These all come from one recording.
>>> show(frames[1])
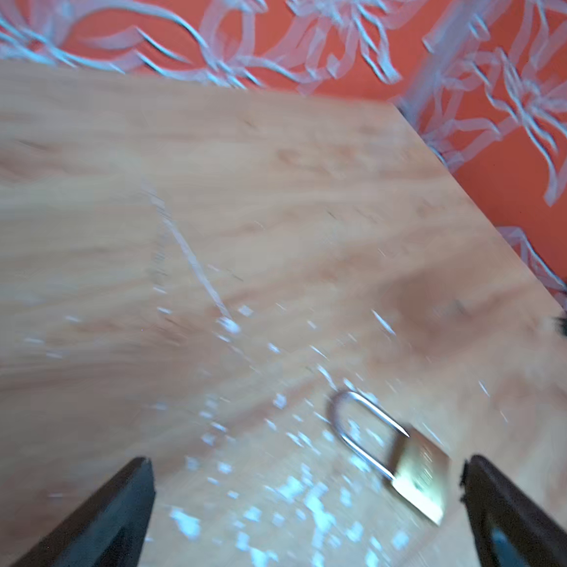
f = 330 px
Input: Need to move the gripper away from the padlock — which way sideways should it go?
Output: left
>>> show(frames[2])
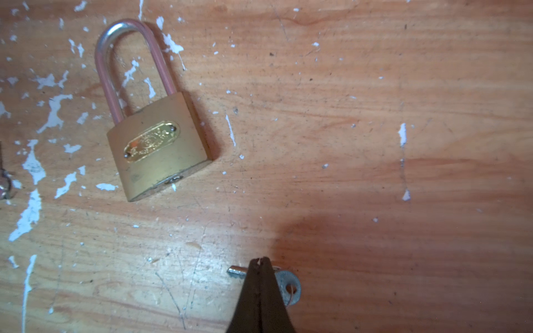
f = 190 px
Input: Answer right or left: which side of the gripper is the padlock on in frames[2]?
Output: left
